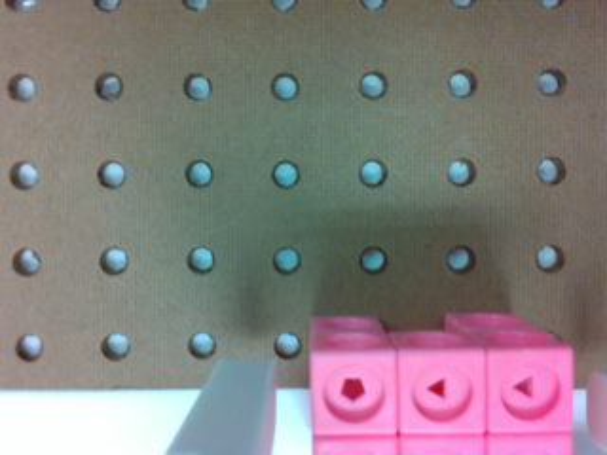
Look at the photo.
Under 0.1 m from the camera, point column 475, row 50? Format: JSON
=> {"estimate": false}
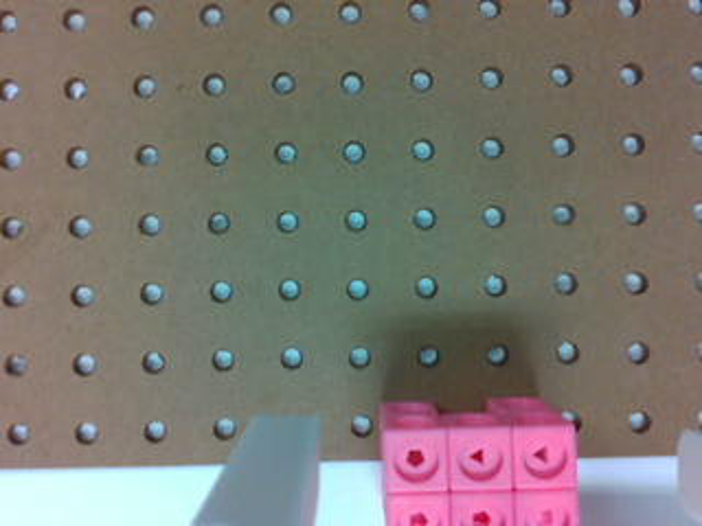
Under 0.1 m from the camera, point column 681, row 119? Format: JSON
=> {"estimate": false}
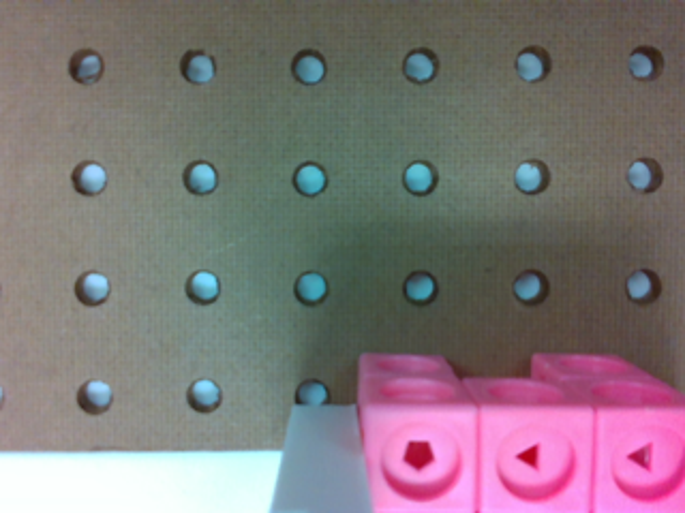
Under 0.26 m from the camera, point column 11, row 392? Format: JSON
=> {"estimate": true}
